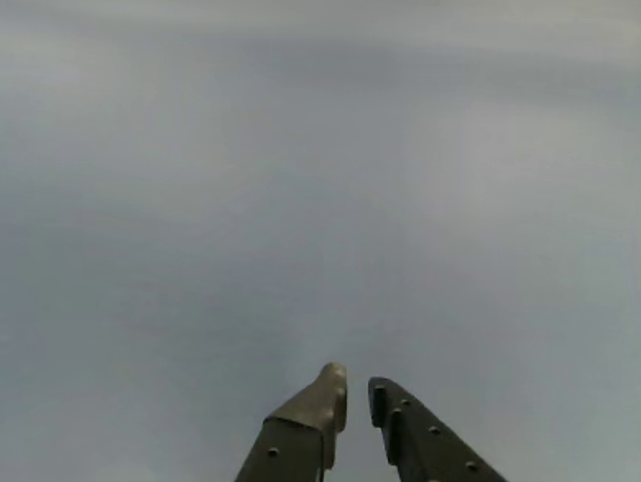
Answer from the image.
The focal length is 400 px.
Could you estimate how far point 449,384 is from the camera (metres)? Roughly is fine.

0.21 m.

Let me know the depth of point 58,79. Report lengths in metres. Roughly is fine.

0.23 m.

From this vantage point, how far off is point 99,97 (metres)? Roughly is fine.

0.23 m.

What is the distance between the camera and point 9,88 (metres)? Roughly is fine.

0.23 m.

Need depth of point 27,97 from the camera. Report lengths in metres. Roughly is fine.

0.23 m.

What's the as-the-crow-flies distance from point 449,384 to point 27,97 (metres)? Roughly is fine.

0.29 m.

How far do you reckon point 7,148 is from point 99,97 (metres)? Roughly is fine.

0.06 m.

